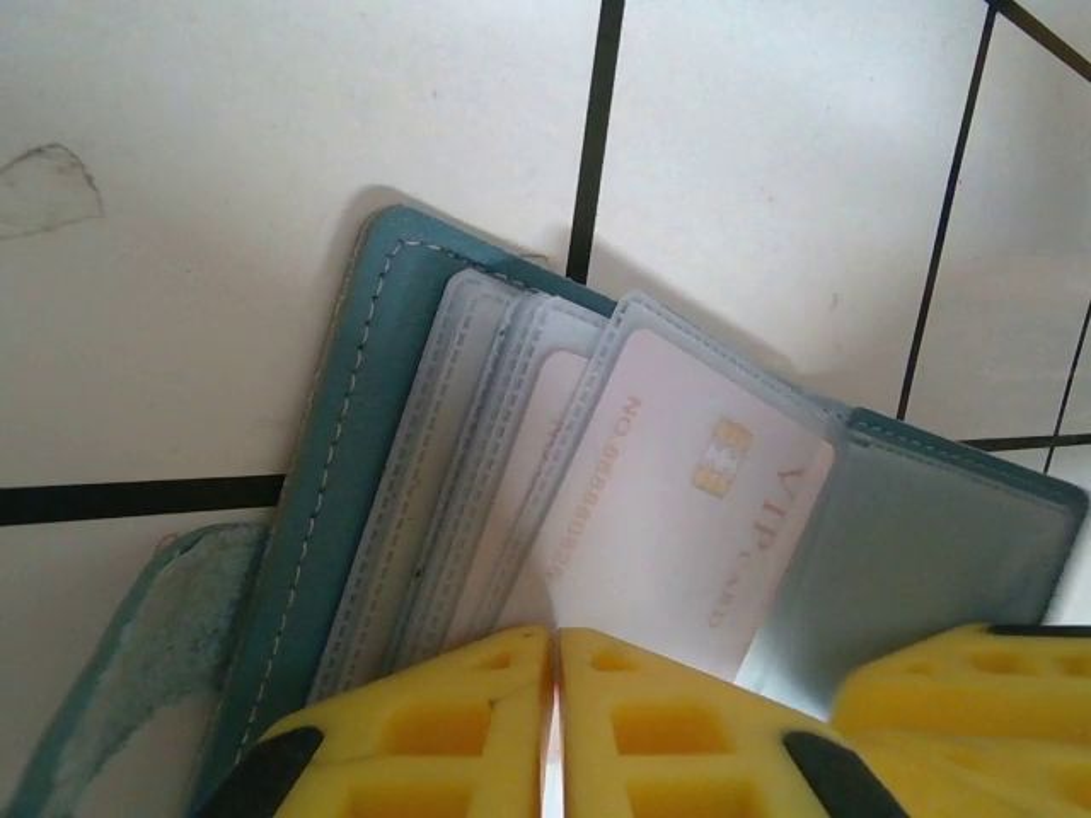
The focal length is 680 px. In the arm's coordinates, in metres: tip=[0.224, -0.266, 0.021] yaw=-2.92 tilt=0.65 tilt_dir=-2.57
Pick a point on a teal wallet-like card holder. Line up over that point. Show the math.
Teal wallet-like card holder: at (929, 535)
Going straight down, the gripper lands at: (501, 615)
Offset right in the picture ≈ 0.080 m
Offset up in the picture ≈ 0.003 m
Picture right, in the arm's axes = (cos(yaw), sin(yaw)) = (cos(-2.92), sin(-2.92)) = (-0.976, -0.220)
Picture up, in the arm's axes = (-sin(yaw), cos(yaw)) = (0.220, -0.976)
Move = offset right · picture right + offset up · picture up = 0.080 · (-0.976, -0.220) + 0.003 · (0.220, -0.976) = (-0.077, -0.021) m
Goal = tip + move = (0.224, -0.266) + (-0.077, -0.021) = (0.147, -0.287) m
Distance to move = √((-0.077)² + (-0.021)²) = 0.080 m
Lined up before the move (within 0.02 m)? 0.080 ≥ 0.02, so no
